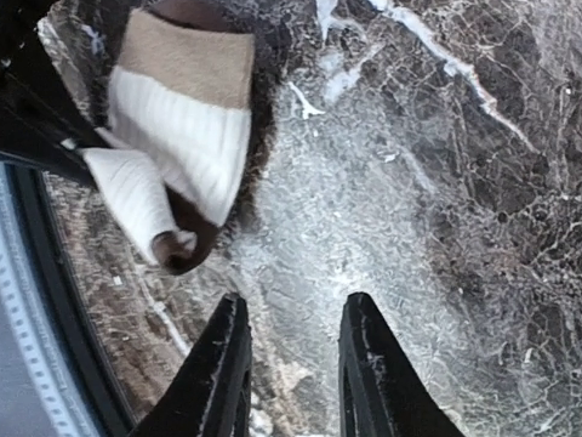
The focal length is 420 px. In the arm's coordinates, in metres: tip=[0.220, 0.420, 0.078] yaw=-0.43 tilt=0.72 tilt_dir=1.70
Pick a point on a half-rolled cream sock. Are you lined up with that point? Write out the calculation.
Half-rolled cream sock: pixel (178, 90)
Going straight down, the gripper lands at: (378, 254)
Gap right in the picture ≈ -0.076 m
Gap up in the picture ≈ 0.061 m
Picture right, in the arm's axes = (cos(yaw), sin(yaw)) = (cos(-0.43), sin(-0.43)) = (0.909, -0.417)
Picture up, in the arm's axes = (-sin(yaw), cos(yaw)) = (0.417, 0.909)
Move = gap right · picture right + gap up · picture up = -0.076 · (0.909, -0.417) + 0.061 · (0.417, 0.909) = (-0.044, 0.087) m
Goal = tip + move = (0.220, 0.420) + (-0.044, 0.087) = (0.176, 0.507) m
Distance to move = √((-0.044)² + 0.087²) = 0.097 m
Lined up (within 0.02 m)? 0.097 ≥ 0.02, so no
